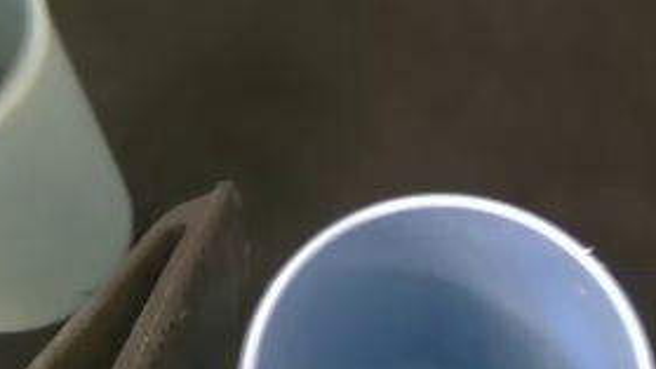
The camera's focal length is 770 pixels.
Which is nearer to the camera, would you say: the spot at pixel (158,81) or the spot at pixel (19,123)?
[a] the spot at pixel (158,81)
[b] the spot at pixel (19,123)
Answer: b
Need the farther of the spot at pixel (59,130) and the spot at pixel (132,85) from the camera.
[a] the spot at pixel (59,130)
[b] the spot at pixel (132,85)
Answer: b
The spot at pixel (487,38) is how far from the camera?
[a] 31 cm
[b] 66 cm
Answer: a
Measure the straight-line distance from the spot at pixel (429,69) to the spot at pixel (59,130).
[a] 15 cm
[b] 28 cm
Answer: a
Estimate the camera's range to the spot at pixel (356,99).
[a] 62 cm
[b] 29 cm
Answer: b
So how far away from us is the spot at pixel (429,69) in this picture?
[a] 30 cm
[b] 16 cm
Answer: a
